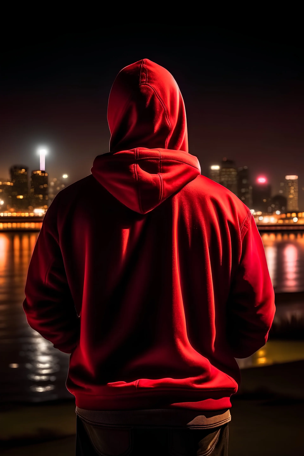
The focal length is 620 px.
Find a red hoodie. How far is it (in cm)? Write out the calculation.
Pixel: (149, 264)
Opposite edges: (138, 62), (157, 406)
Size in pixels = √((157 - 138)² + (406 - 62)²) = 345 px
Physical size ≈ 100.6 cm
Depth = focal length · physical size / size in pixels = 620 · 100.6 / 345 = 180.8 cm
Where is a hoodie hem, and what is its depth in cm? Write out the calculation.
Pixel: (149, 402)
Opposite edges: (75, 400), (230, 403)
Size in pixels = √((230 - 75)² + (403 - 400)²) = 155 px
Physical size ≈ 44.0 cm
Depth = focal length · physical size / size in pixels = 620 · 44.0 / 155 = 176.0 cm
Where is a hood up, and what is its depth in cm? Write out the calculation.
Pixel: (146, 139)
Opposite edges: (144, 213), (147, 60)
Size in pixels = √((147 - 144)² + (213 - 60)²) = 153 px
Physical size ≈ 44.7 cm
Depth = focal length · physical size / size in pixels = 620 · 44.7 / 153 = 181.1 cm
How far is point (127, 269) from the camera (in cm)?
179.6
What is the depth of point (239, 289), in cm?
185.7
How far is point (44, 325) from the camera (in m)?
1.974
